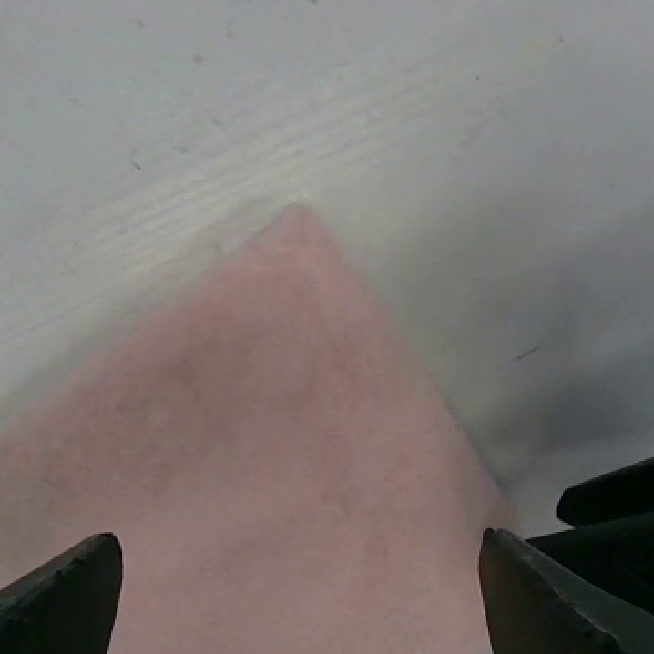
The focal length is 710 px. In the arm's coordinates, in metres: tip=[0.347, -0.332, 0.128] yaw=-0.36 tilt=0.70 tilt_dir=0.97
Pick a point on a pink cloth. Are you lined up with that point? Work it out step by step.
Pink cloth: at (296, 496)
Going straight down, the gripper lands at: (252, 437)
Offset right in the image ≈ 0.016 m
Offset up in the image ≈ -0.023 m
Image right, in the arm's axes = (cos(yaw), sin(yaw)) = (cos(-0.36), sin(-0.36)) = (0.936, -0.352)
Image up, in the arm's axes = (-sin(yaw), cos(yaw)) = (0.352, 0.936)
Move = offset right · image right + offset up · image up = 0.016 · (0.936, -0.352) + (-0.023) · (0.352, 0.936) = (0.007, -0.027) m
Goal = tip + move = (0.347, -0.332) + (0.007, -0.027) = (0.354, -0.359) m
Length of the move = √(0.007² + (-0.027)²) = 0.028 m
Lined up (within 0.02 m)? 0.028 ≥ 0.02, so no
